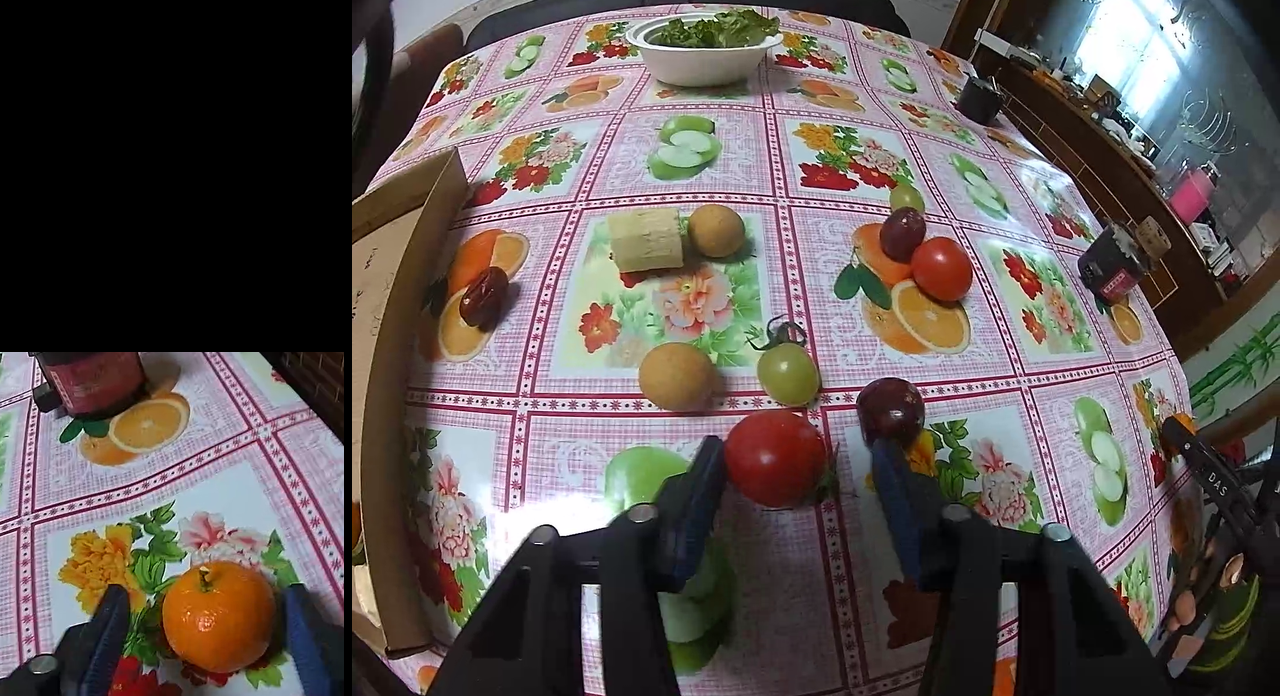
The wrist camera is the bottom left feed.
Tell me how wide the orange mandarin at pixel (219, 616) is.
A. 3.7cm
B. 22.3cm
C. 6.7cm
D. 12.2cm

A

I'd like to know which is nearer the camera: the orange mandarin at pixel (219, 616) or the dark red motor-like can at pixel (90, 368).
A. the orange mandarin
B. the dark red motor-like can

A

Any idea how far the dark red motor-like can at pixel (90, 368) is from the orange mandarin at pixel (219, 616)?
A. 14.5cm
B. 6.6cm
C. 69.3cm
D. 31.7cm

A

